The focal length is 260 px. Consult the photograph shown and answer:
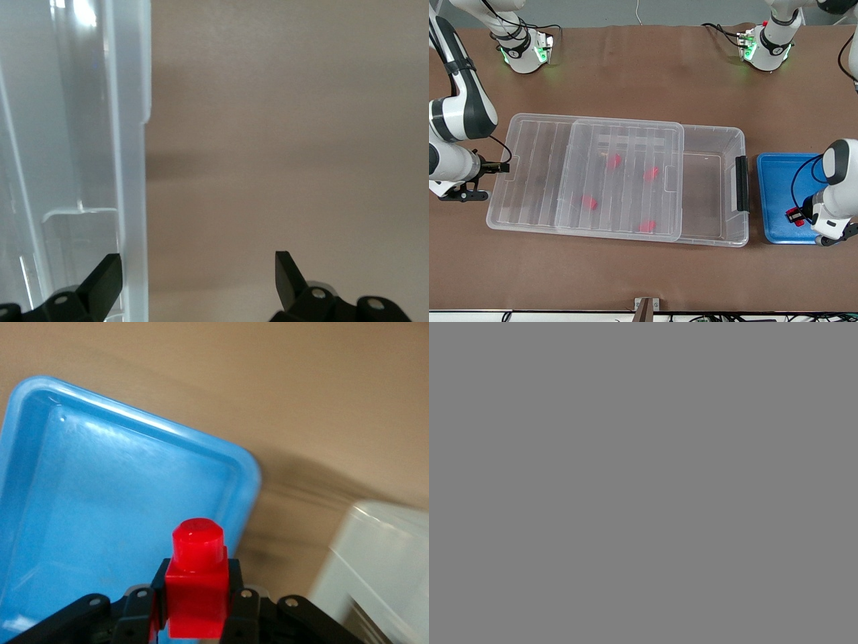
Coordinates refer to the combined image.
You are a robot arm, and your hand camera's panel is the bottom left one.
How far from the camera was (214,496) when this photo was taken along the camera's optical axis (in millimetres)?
295

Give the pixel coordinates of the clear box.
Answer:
[384, 564]

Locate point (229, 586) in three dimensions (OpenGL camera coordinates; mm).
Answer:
(6, -50, -128)

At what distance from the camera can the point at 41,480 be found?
0.939 feet

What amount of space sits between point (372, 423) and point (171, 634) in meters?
0.288

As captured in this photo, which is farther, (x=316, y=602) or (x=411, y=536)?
(x=316, y=602)

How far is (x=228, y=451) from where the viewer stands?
10.04 inches

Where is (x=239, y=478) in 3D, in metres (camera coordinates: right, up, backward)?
(0.025, 0.008, -0.280)

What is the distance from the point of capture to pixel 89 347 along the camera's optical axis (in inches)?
10.43

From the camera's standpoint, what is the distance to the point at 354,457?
29.2 cm

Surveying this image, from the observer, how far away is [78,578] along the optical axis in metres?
0.307

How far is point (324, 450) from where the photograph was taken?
0.289 meters

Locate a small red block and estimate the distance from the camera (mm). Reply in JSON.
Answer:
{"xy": [196, 593], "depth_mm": 129}

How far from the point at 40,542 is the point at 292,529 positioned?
294mm

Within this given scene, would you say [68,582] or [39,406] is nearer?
[39,406]

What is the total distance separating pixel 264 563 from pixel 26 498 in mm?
282

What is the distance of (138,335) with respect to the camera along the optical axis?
10.40 inches

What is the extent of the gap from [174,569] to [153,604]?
24 millimetres

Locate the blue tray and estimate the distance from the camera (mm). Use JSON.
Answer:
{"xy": [101, 496], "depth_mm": 291}

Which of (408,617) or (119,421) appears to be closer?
(408,617)
